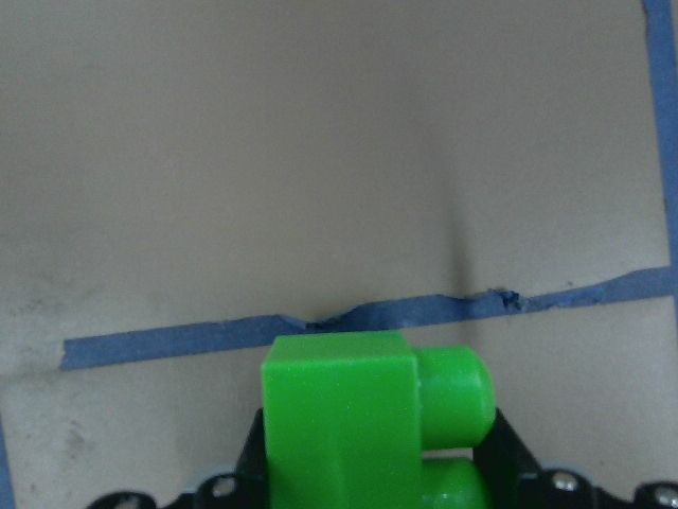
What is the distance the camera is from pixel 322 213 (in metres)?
0.16

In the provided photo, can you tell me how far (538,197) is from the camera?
0.17 meters

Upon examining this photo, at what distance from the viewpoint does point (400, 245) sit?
165mm

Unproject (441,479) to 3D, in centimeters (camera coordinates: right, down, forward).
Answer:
(2.4, 5.4, 11.9)

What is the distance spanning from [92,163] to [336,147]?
0.263 feet

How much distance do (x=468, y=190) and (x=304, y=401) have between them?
93 millimetres

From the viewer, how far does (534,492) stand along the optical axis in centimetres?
10.6

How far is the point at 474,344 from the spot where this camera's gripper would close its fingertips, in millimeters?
44

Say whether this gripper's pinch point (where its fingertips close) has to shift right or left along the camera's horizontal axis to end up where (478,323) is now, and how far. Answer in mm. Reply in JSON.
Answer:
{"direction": "right", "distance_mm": 35}

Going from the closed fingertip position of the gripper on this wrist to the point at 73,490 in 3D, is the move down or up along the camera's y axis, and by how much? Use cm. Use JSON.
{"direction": "down", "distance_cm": 2.2}

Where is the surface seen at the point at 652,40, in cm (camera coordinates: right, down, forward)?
(10.5, -7.2, 16.5)

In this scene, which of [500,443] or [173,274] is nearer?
[500,443]

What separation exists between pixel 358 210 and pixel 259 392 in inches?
2.75

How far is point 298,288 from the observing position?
0.541ft

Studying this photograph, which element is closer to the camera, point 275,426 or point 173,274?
point 275,426

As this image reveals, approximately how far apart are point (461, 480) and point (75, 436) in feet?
0.42

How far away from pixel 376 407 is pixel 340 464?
0.01 meters

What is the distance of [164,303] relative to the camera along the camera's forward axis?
164mm

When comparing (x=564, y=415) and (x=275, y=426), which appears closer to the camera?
(x=275, y=426)

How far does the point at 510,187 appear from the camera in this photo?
0.17 m

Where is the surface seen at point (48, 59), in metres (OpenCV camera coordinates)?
(-0.096, -0.063, 0.160)

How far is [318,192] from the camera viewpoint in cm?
16.4

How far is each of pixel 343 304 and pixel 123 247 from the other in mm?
75

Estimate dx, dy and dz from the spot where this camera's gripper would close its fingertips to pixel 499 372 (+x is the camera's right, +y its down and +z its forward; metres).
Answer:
(0.042, -0.017, 0.008)

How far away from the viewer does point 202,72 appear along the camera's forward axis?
161 millimetres
